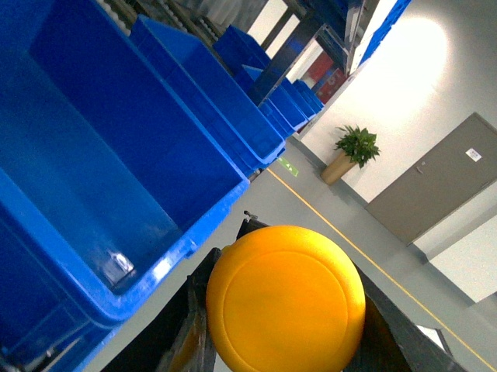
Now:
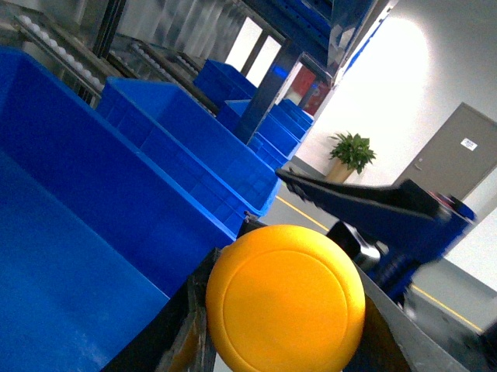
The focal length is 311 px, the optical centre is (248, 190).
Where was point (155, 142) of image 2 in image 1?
[175, 81]
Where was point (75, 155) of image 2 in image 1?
[105, 75]
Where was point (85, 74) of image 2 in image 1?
[112, 15]
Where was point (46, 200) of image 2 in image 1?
[74, 114]
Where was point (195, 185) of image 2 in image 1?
[205, 126]
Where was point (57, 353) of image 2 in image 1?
[75, 233]
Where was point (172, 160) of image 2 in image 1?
[187, 100]
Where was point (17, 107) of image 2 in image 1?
[58, 24]
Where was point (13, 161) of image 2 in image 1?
[48, 75]
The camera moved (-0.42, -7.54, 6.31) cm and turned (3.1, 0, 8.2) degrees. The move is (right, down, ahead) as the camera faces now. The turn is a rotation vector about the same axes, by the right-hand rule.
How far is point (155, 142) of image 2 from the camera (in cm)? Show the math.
Match in image 1: (175, 81)
Lens distortion: small
With the camera's turn undone = (175, 81) rotated by (-3.1, 0, -8.2) degrees = (163, 111)
Parallax in y = 111 - 142 = -31 px
Pixels from centre = 111 - 190 = -79 px
Depth = (focal length * move down - pixels from centre * move ahead) / parallax = (311 * (-7.54) - (-79) * 6.31) / (-31) = (-2344.94 - (-498.49)) / (-31) = -1846.45 / (-31) = 59.6 cm
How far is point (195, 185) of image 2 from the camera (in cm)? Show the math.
Match in image 1: (205, 126)
Lens distortion: small
With the camera's turn undone = (205, 126) rotated by (-3.1, 0, -8.2) degrees = (198, 150)
Parallax in y = 150 - 185 = -35 px
Pixels from centre = 150 - 190 = -40 px
Depth = (focal length * move down - pixels from centre * move ahead) / parallax = (311 * (-7.54) - (-40) * 6.31) / (-35) = (-2344.94 - (-252.4)) / (-35) = -2092.54 / (-35) = 59.8 cm
